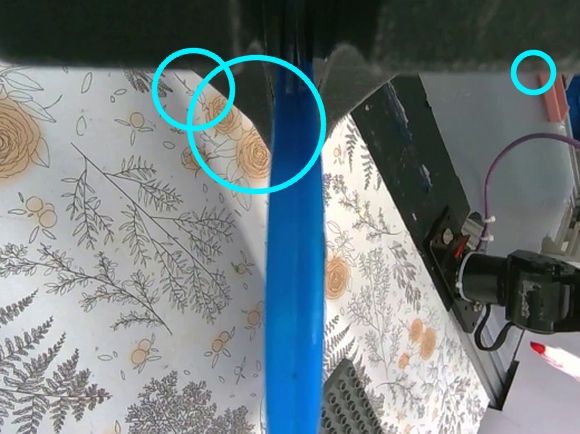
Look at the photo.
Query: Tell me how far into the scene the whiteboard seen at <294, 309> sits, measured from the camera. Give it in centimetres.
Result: 6.4 centimeters
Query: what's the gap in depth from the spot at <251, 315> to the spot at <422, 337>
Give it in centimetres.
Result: 19.4 centimeters
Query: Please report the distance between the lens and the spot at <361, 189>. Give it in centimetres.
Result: 42.4 centimeters
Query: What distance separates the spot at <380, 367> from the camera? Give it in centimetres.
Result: 47.6 centimeters
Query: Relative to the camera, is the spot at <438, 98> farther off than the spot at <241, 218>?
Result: yes
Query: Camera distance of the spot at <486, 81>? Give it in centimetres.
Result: 60.2 centimeters
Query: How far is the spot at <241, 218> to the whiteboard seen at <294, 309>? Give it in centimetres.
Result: 26.5 centimeters
